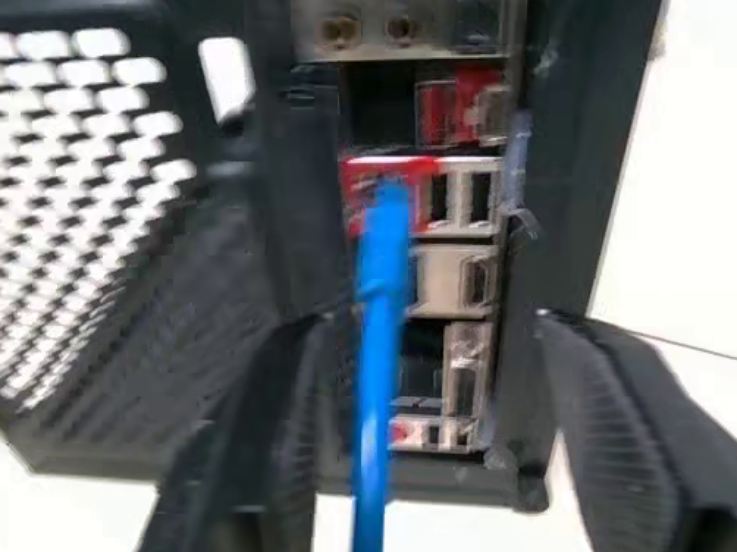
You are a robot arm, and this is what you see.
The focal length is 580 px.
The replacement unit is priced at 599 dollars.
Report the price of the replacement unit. 599 dollars
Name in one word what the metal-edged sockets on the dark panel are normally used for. Connecting
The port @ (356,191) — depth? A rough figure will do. About 127 mm from the camera.
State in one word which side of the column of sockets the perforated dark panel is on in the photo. Left
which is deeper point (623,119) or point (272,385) That's point (623,119).
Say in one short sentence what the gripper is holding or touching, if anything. The gripper's jaws appear to be around a thin blue stick-like object, though it isn't clear that they are touching it.
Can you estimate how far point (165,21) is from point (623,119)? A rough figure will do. The distance is about 87 mm.
